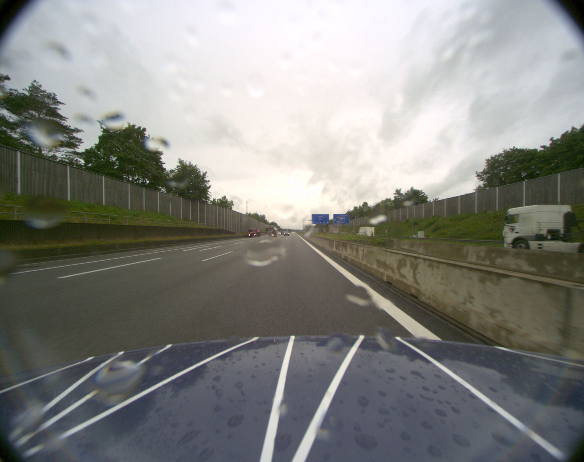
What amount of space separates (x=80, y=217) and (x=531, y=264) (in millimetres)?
31159

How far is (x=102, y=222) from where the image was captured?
845 inches

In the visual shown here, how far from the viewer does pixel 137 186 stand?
3176cm

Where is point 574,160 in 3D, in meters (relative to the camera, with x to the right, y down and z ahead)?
(35.20, -9.02, 25.66)

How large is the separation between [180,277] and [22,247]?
49.0 ft

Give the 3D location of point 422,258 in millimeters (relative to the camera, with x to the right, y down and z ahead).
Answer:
(6691, 1285, 10622)

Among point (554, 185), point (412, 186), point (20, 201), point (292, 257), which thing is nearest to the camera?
point (292, 257)

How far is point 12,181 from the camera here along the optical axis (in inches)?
699

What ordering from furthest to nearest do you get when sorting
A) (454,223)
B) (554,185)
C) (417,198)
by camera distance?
(417,198)
(454,223)
(554,185)

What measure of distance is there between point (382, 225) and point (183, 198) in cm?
6149

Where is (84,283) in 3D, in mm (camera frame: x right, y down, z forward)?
(-7815, 1869, 7684)

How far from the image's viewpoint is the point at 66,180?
22.0 metres

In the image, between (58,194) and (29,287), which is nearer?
(29,287)

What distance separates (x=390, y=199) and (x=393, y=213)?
10.1m

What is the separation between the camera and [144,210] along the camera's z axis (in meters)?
32.4

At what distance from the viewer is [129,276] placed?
343 inches

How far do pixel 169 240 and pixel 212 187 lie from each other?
1072 inches

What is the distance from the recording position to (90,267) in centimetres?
1165

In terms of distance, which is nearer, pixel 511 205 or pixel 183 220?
pixel 511 205

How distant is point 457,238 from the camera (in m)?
33.1

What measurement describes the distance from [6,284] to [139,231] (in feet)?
61.6

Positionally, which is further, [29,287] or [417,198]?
[417,198]

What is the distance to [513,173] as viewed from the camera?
32587mm
